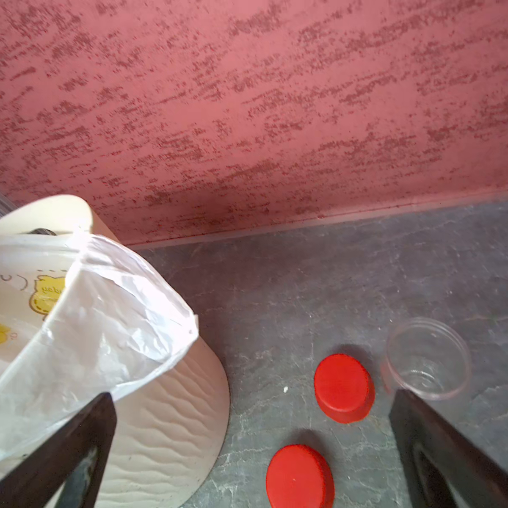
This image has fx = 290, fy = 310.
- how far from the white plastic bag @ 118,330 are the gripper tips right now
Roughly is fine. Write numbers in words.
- One hundred thirty-four millimetres
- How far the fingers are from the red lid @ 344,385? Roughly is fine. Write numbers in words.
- Two hundred eighty-five millimetres
